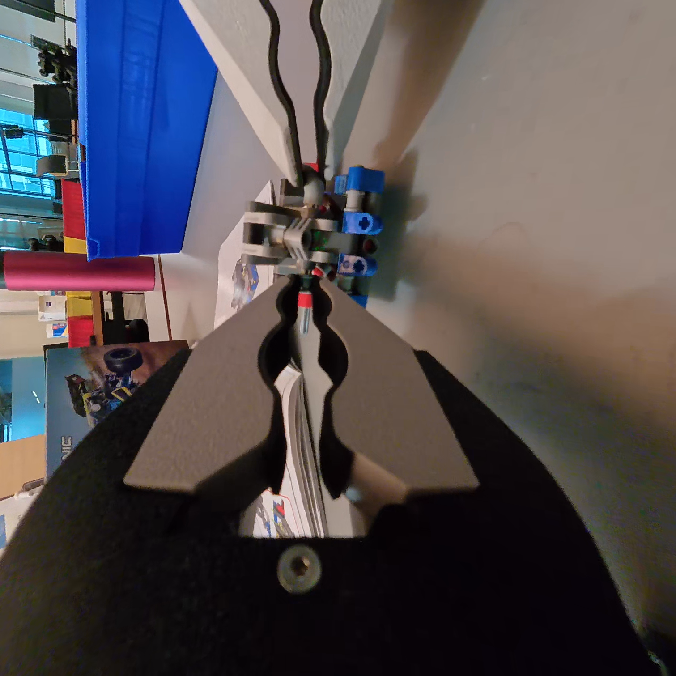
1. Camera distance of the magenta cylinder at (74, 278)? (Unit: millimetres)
513 mm
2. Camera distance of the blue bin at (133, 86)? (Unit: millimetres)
273 mm
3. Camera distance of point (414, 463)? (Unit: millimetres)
72 mm
